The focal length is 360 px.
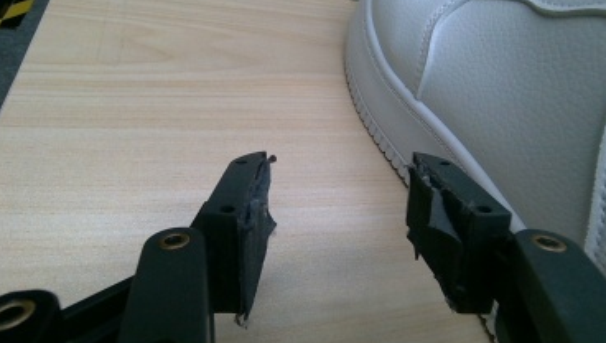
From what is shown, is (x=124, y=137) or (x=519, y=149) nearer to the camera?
(x=519, y=149)

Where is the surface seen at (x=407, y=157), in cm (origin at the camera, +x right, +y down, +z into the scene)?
(4.4, -0.6, 14.9)

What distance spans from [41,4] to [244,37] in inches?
47.24

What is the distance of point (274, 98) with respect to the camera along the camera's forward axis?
170 mm

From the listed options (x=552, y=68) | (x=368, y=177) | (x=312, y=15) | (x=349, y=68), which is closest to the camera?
(x=552, y=68)

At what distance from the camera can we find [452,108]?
0.128 meters

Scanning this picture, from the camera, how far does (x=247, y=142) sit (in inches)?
5.87

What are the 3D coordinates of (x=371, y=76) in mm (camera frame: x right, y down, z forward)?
(32, -45, 167)

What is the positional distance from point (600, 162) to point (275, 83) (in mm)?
133

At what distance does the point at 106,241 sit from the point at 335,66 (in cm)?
14.2

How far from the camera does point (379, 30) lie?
0.168 m

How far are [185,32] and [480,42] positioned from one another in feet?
0.469

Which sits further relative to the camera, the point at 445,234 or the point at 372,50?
the point at 372,50

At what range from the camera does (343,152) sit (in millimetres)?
158

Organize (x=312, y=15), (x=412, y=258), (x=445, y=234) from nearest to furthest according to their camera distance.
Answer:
(x=445, y=234)
(x=412, y=258)
(x=312, y=15)

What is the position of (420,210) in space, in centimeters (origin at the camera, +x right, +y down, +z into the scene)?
(3.1, 1.0, 9.2)

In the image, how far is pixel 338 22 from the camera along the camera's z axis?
9.10 inches

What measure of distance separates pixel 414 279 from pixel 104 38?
0.174 meters

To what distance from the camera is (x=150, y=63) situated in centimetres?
16.6

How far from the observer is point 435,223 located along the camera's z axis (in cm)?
8.1

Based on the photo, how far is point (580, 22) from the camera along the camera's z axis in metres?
0.096

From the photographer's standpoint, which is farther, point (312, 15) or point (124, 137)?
point (312, 15)

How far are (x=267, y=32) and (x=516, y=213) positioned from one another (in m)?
0.160
